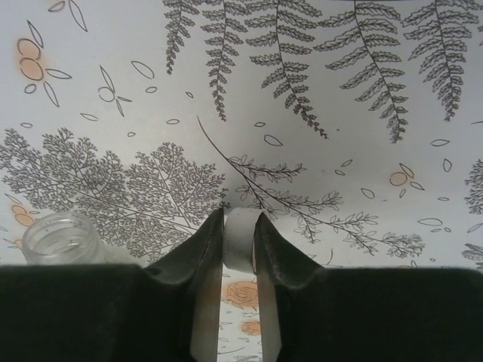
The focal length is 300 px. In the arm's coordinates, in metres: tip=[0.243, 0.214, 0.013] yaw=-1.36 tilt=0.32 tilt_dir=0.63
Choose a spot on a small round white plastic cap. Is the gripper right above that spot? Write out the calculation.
Small round white plastic cap: pixel (241, 241)
Going straight down, the gripper lands at: (239, 217)
Offset right in the image ≈ 0.003 m
Offset up in the image ≈ 0.000 m
Image right, in the arm's axes = (cos(yaw), sin(yaw)) = (cos(-1.36), sin(-1.36)) = (0.209, -0.978)
Image up, in the arm's axes = (-sin(yaw), cos(yaw)) = (0.978, 0.209)
Move = offset right × image right + offset up × image up = 0.003 × (0.209, -0.978) + 0.000 × (0.978, 0.209) = (0.001, -0.003) m
New position = tip + move = (0.243, 0.214) + (0.001, -0.003) = (0.244, 0.211) m
Length of the move = √(0.001² + (-0.003)²) = 0.003 m
Lined up (within 0.02 m)? 0.003 < 0.02, so yes
